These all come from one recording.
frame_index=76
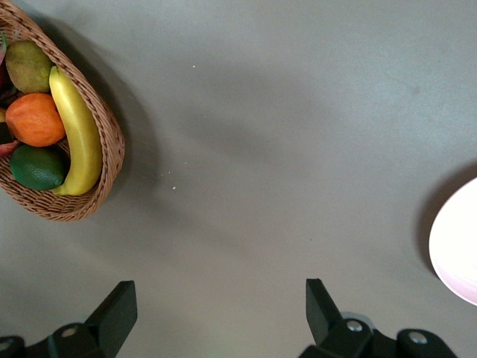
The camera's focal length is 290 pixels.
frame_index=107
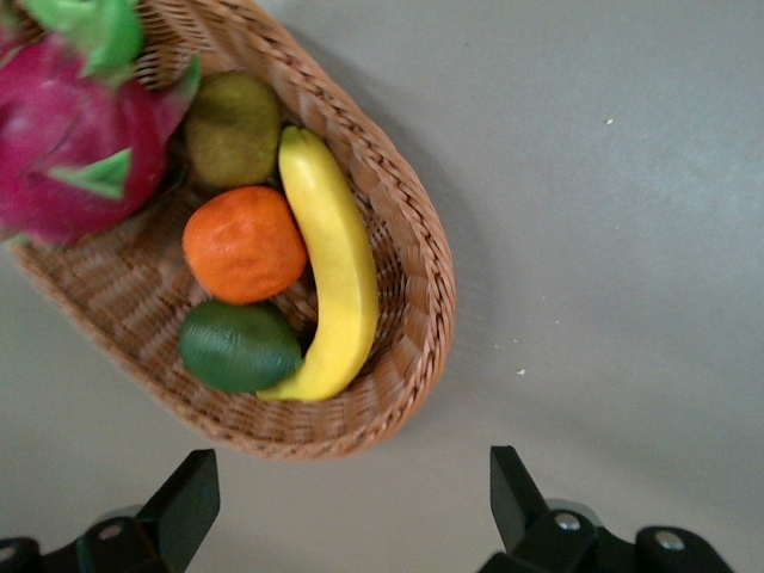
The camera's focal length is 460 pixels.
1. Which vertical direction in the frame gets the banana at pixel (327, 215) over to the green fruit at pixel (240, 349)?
down
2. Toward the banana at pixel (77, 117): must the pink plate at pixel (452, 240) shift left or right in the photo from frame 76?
left
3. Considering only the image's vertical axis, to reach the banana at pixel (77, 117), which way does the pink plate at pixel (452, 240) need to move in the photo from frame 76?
up
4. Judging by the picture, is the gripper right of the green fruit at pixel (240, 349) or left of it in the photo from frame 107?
right
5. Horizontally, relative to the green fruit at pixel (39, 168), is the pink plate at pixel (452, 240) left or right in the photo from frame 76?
right
